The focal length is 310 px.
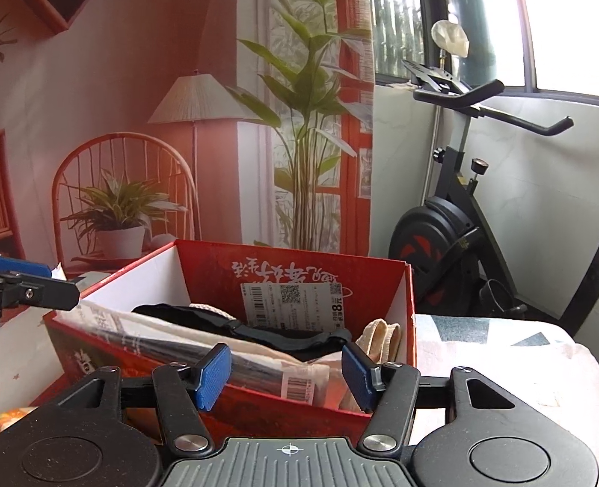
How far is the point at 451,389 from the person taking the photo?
7.8 cm

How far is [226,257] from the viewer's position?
0.413 meters

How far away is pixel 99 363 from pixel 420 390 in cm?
23.3

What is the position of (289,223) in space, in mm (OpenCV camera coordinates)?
(-29, -57, 921)

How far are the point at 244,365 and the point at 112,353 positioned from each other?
103 mm

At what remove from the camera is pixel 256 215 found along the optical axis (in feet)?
2.907

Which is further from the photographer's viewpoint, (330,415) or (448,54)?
(448,54)

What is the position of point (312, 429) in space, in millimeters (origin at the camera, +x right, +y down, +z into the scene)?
(8, 98, 149)

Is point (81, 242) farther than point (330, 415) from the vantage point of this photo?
Yes

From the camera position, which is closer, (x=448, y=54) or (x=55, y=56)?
(x=55, y=56)

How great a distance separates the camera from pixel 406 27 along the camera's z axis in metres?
1.395

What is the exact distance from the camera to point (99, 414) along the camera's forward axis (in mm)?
55

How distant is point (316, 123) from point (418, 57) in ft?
3.629

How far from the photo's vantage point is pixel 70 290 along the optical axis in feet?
0.638

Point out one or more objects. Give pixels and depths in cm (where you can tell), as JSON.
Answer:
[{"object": "strap", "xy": [181, 313]}, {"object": "red cardboard box", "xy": [212, 270], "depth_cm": 42.4}, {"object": "patterned white cloth", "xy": [494, 360], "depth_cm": 36.5}, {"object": "cream knitted cloth", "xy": [381, 337], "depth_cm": 23.4}, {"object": "long plastic-wrapped package", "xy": [152, 339], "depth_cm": 19.0}, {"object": "black exercise bike", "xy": [464, 231], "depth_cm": 92.0}]

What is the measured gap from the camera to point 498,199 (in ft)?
3.512

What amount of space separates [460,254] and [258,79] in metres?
0.775

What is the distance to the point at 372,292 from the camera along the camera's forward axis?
1.198ft
